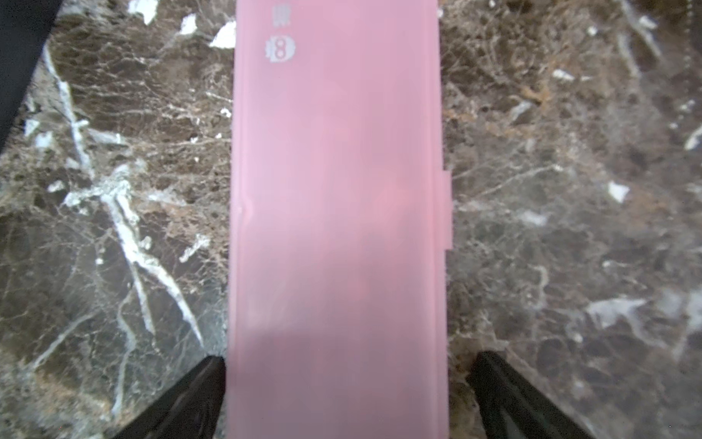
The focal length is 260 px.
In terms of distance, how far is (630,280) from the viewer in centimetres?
9.9

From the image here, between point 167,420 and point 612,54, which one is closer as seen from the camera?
point 167,420

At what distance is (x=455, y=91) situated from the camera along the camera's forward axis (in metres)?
0.108

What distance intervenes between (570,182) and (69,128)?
21.7 cm

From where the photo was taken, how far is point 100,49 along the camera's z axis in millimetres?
118

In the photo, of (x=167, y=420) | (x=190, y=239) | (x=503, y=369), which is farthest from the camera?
(x=190, y=239)

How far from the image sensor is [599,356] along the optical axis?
97mm

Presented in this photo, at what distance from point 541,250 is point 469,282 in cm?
3.0

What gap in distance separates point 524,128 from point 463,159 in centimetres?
2.6

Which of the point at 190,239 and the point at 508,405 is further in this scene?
the point at 190,239

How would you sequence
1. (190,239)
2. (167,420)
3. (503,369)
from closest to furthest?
(167,420), (503,369), (190,239)

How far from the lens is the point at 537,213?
4.04 inches

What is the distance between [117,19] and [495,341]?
211 millimetres

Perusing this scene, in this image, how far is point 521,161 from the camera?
0.105 metres

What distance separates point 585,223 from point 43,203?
23.1 cm

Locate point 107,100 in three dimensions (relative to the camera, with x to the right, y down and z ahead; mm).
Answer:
(-112, -51, 116)

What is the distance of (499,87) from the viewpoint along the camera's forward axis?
107mm

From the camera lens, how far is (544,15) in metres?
0.109

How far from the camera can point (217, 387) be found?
0.088 m

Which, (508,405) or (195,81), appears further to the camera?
(195,81)

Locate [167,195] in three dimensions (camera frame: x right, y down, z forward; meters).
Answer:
(-0.080, -0.010, 0.111)

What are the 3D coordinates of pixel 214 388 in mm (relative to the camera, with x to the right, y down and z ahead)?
(-47, 54, 86)
